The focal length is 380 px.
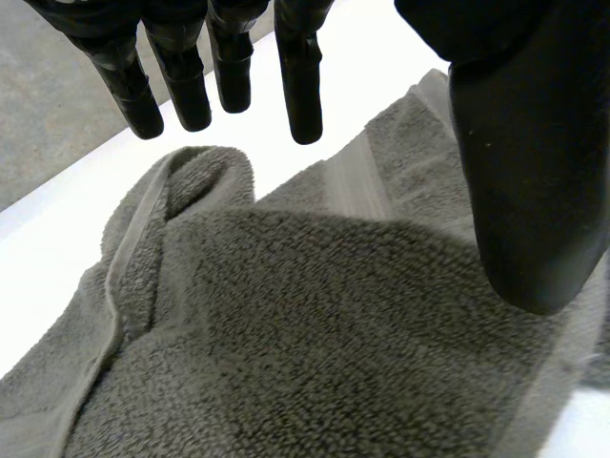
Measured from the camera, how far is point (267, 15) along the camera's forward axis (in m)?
0.836

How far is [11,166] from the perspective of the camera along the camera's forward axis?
61.3cm

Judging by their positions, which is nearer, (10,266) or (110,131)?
(10,266)

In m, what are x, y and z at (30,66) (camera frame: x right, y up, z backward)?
(-0.443, 0.266, -0.595)

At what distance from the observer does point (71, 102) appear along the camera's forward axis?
64.3 cm

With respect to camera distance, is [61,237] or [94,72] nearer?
[61,237]

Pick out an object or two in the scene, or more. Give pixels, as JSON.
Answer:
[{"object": "cloth", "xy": [287, 325]}]

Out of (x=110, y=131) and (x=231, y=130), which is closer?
(x=231, y=130)

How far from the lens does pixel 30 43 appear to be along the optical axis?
589 millimetres

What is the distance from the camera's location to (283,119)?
1.607 ft

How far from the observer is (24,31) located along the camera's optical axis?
58.0 centimetres

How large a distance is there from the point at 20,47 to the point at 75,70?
0.076 m

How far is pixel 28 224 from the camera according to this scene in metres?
0.541

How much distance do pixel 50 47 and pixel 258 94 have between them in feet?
1.178

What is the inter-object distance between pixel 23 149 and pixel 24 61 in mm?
138

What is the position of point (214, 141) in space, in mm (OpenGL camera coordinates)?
(-125, 124, -512)

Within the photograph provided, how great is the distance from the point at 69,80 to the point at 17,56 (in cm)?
7.1

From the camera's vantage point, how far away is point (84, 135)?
66.9cm
